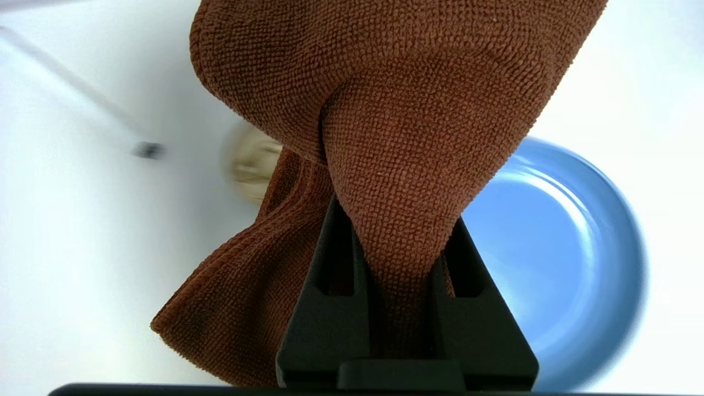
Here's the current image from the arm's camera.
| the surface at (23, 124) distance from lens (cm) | 28.3 |
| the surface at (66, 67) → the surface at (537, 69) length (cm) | 35.4 |
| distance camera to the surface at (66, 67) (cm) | 28.5 |
